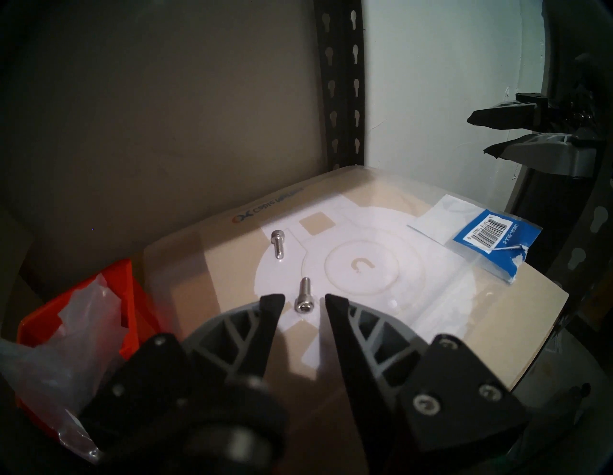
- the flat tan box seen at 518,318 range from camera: 0.103 meters
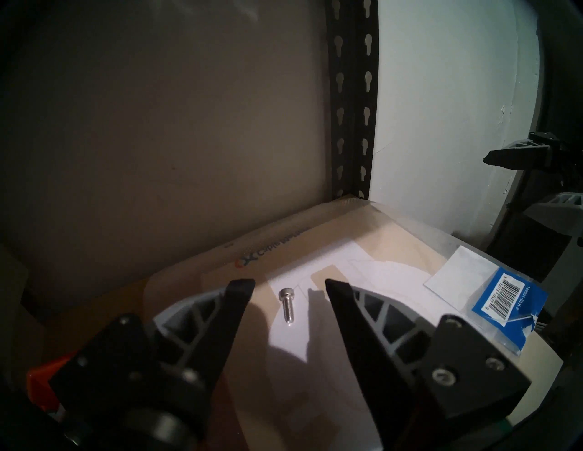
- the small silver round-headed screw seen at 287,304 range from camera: 0.150 meters
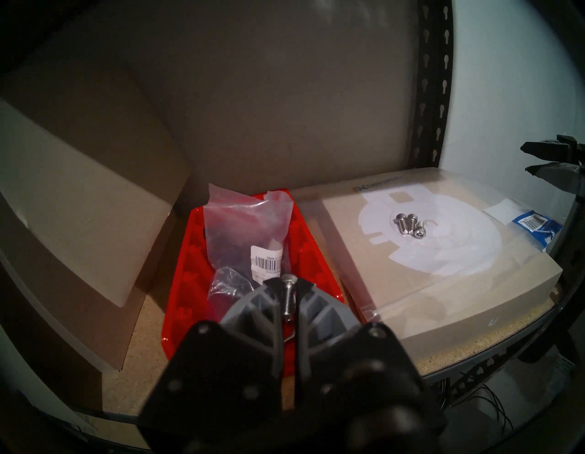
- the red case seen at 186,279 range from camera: 0.150 meters
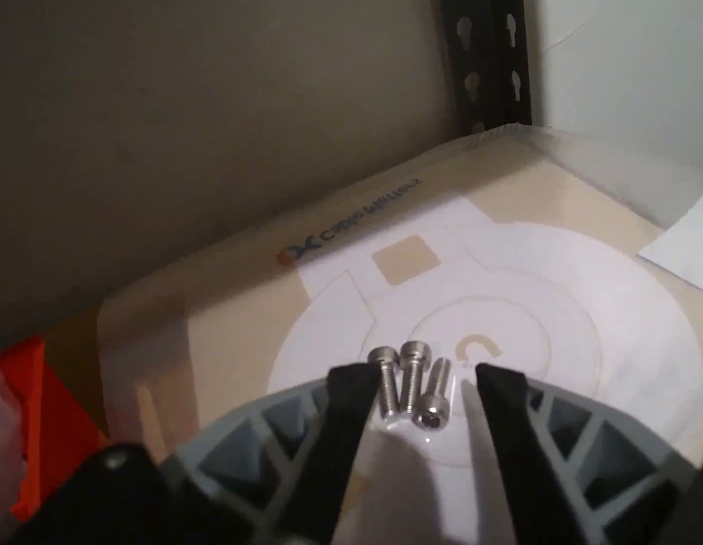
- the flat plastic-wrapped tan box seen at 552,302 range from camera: 0.155 meters
